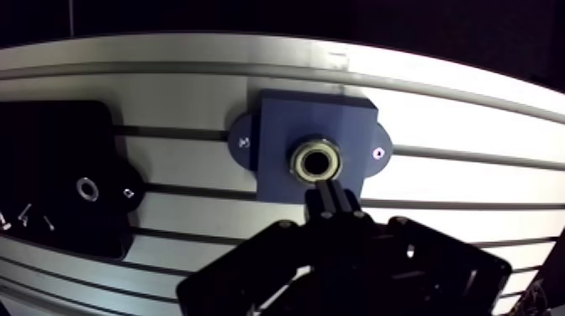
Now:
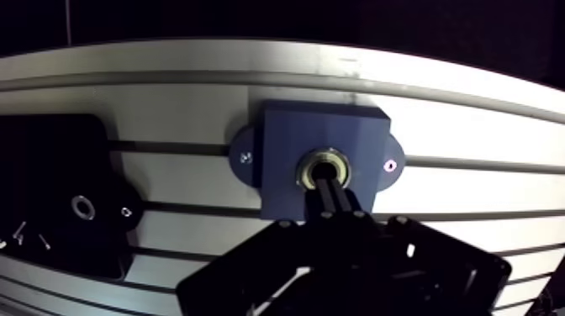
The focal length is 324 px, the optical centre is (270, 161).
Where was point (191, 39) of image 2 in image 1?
[194, 32]
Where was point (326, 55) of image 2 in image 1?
[317, 50]
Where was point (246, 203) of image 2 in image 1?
[243, 186]
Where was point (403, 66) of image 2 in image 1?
[392, 61]
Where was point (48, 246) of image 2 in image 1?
[52, 227]
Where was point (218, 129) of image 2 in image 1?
[218, 116]
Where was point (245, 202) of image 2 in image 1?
[242, 185]
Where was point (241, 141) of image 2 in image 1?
[240, 127]
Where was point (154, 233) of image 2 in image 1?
[154, 214]
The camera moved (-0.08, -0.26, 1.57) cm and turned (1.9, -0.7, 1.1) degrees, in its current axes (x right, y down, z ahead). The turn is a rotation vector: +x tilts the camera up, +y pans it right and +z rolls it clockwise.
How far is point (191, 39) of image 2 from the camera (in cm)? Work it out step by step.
In image 1: (194, 32)
Lens distortion: too large to triangulate
Depth by eye ≈ 18.5 cm
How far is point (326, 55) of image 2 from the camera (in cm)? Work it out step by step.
In image 1: (317, 50)
Lens distortion: too large to triangulate
Depth by eye ≈ 18.8 cm
